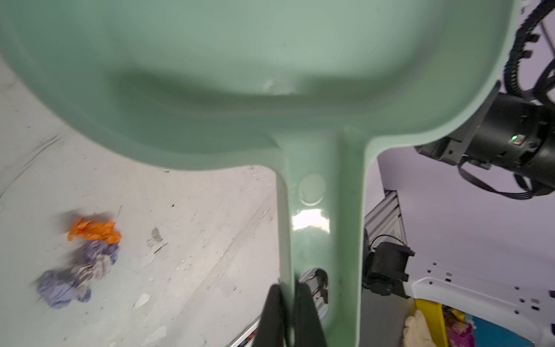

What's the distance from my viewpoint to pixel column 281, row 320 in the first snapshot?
About 79 millimetres

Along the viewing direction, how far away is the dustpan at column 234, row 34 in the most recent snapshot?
About 77 millimetres

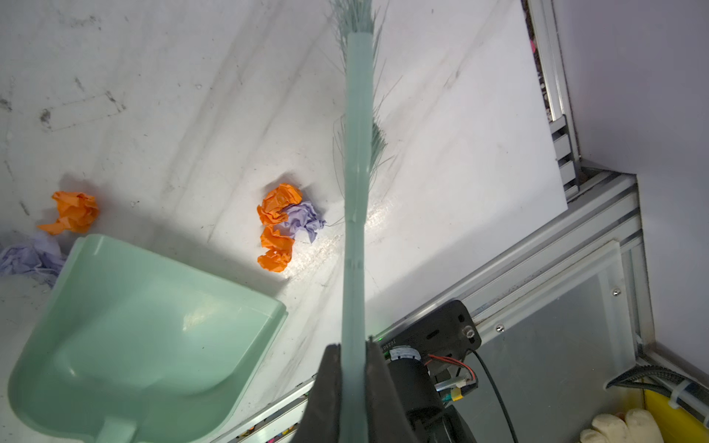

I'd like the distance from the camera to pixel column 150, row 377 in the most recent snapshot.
About 211 millimetres

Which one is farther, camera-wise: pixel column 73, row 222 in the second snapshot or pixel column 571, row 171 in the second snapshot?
Pixel column 571, row 171 in the second snapshot

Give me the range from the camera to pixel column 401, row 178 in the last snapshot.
About 218 millimetres

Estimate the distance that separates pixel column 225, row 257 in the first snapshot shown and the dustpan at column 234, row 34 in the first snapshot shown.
About 356 millimetres

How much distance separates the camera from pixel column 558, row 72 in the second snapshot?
About 246 millimetres

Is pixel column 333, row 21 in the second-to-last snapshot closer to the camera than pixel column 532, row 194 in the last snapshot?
Yep

